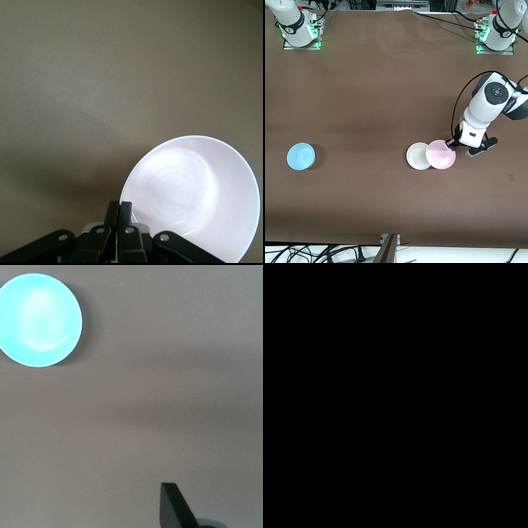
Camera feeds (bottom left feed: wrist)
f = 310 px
Prompt: My fingers vs the blue bowl at (37, 319): how far apart, left to right?
Response: Roughly 6.7 centimetres to the left for the blue bowl at (37, 319).

Prompt: How much higher or lower than the tool line is the blue bowl at (37, 319), as seen by the wrist camera?
Response: The blue bowl at (37, 319) is 11.0 centimetres up.

Prompt: How much does the wrist need to advance for the fingertips to be even with the blue bowl at (37, 319)?
Response: Looks like 28.1 centimetres.

